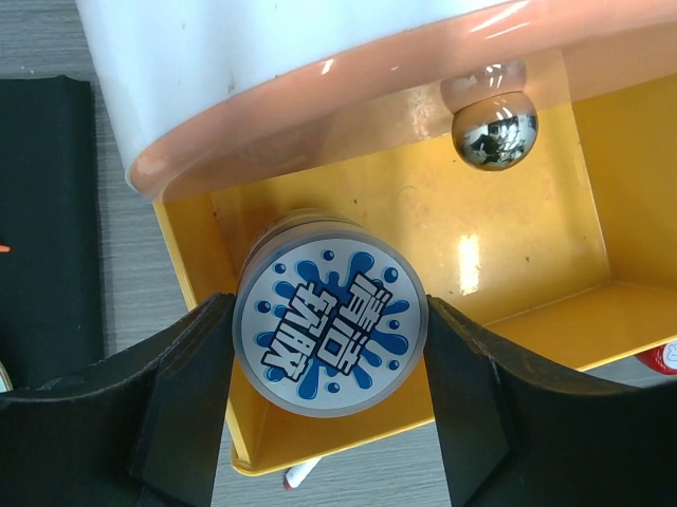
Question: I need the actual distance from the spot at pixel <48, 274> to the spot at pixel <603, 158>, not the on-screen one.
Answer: roughly 14 inches

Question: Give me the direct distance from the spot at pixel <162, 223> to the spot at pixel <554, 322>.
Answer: roughly 7 inches

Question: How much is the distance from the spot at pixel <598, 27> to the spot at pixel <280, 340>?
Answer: roughly 4 inches

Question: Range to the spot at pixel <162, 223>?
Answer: roughly 6 inches

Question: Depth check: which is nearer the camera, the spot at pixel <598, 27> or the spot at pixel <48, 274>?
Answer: the spot at pixel <598, 27>

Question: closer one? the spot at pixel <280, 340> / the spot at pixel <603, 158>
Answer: the spot at pixel <280, 340>

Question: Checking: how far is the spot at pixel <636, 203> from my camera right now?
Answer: roughly 8 inches

